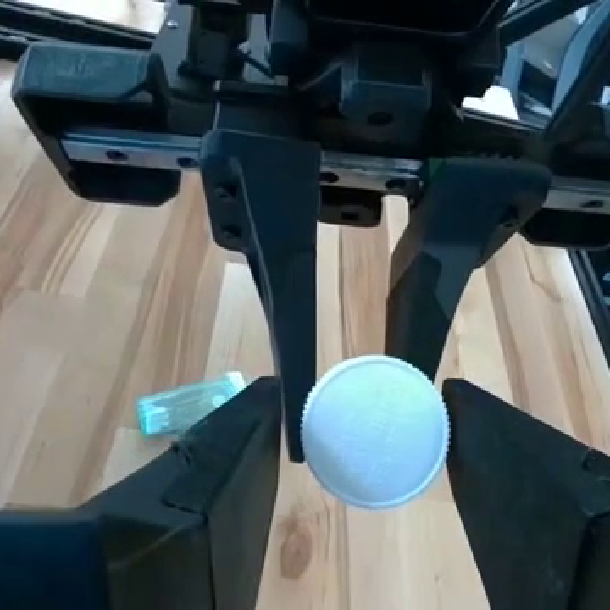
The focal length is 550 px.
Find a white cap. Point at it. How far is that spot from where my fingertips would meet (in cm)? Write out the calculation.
Where the fingertips would meet: at (371, 405), depth ≈ 11.0 cm
White cap: at (375, 415), depth ≈ 9.3 cm
Ahead = object depth - fingertip depth = 9.3 - 11.0 = -1.7 cm
Right of the fingertips ≈ -0.1 cm
Down from the fingertips ≈ -0.1 cm
Total distance = √(ahead² + right² + down²) = √((-1.7)² + (-0.1)² + (-0.1)²) = 1.7 cm
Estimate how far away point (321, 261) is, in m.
0.444
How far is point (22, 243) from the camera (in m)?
0.385
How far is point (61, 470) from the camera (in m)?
0.299
